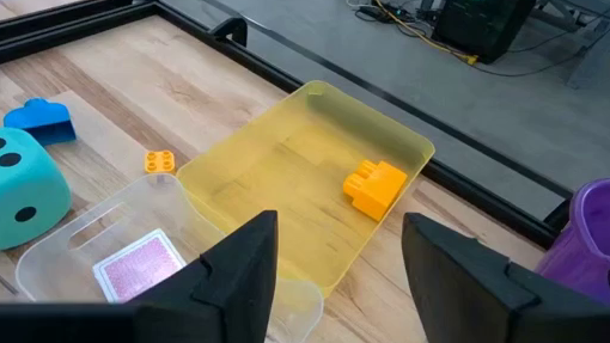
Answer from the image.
gripper right or left of the yellow tray at x=279, y=166?
Right
The purple bucket at x=604, y=237 is where the yellow tray at x=279, y=166 has to end up. Which way does it move, left or right?
Right
Which direction on screen, down or up, brings the purple bucket at x=604, y=237 to the yellow tray at x=279, y=166?
Up
